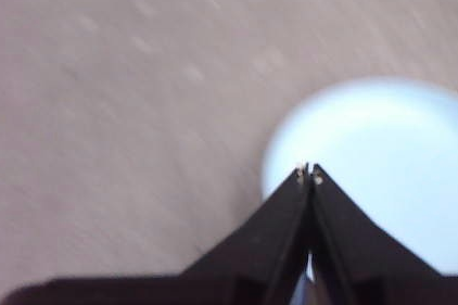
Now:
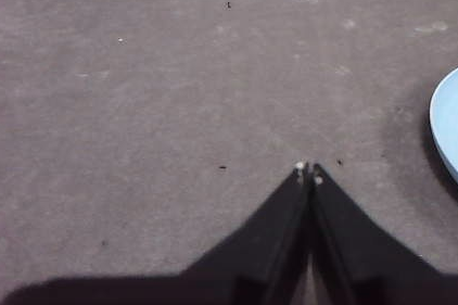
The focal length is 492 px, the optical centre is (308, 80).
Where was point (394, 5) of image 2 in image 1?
[235, 37]
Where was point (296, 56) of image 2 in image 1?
[148, 126]
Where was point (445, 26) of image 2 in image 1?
[282, 56]
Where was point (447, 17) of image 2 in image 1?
[283, 43]
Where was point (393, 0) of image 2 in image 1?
[234, 30]
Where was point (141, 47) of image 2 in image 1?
out of view
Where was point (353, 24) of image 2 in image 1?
[198, 71]
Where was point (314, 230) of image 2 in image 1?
on the gripper
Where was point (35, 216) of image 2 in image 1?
out of view
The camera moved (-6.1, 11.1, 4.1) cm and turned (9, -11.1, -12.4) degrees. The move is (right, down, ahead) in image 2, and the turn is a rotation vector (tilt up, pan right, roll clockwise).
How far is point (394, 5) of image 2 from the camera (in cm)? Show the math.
Match in image 1: (235, 37)
Lens distortion: small
With the camera's turn undone = (235, 37) rotated by (-9, 11.1, 12.4) degrees = (333, 110)
Shift in y = 110 - 5 = 105 px
Pixels from centre = 110 - 80 = 30 px
Depth = (focal length · move down - pixels from centre · move ahead) / shift = (492 · 11.1 - 30 · 4.1) / 105 = (5461.2 - 123) / 105 = 5338.2 / 105 = 50.8 cm
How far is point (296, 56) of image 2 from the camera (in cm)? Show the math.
Match in image 1: (148, 126)
Lens distortion: small
With the camera's turn undone = (148, 126) rotated by (-9, 11.1, 12.4) degrees = (231, 177)
Shift in y = 177 - 56 = 121 px
Pixels from centre = 177 - 80 = 97 px
Depth = (focal length · move down - pixels from centre · move ahead) / shift = (492 · 11.1 - 97 · 4.1) / 121 = (5461.2 - 397.7) / 121 = 5063.5 / 121 = 41.8 cm
